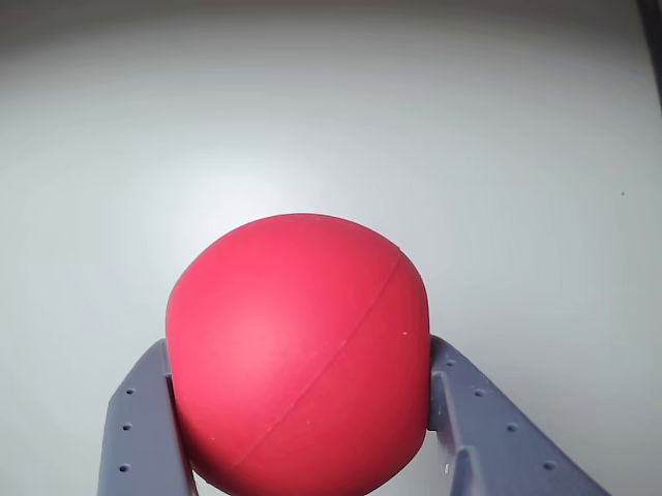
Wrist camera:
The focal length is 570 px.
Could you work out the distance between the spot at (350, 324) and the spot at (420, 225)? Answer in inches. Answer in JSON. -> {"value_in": 8.6}
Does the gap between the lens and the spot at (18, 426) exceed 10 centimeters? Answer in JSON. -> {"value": true}
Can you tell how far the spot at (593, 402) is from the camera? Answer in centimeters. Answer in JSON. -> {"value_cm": 30.5}
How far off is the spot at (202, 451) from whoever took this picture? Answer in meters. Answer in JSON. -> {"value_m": 0.104}
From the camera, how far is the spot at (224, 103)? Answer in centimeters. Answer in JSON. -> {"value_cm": 33.2}
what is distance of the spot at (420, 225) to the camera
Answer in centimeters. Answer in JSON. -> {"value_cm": 32.2}
